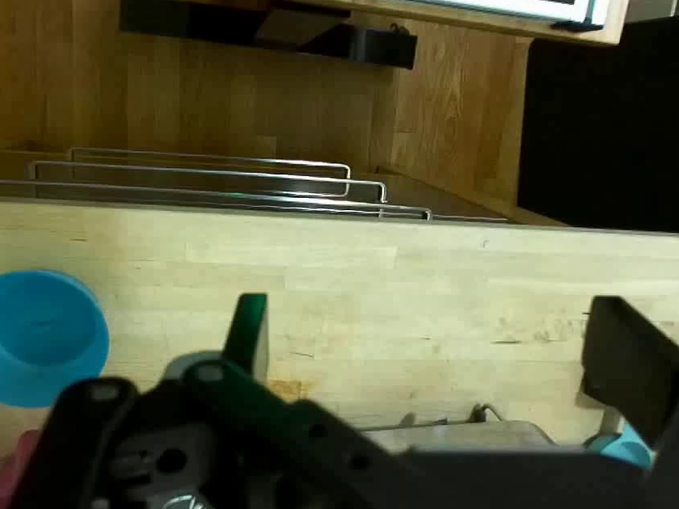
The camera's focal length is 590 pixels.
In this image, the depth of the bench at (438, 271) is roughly 57.4 centimeters.
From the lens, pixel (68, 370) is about 51.9 centimeters away.
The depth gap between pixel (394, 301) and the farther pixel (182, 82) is 74.6 centimeters.
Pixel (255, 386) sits 11.1 centimeters from the camera.
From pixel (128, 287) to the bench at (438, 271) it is 28.8 centimeters.
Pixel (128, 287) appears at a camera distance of 52.0 centimeters.
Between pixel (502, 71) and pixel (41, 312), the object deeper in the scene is pixel (502, 71).
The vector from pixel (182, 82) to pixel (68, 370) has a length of 94.8 centimeters.
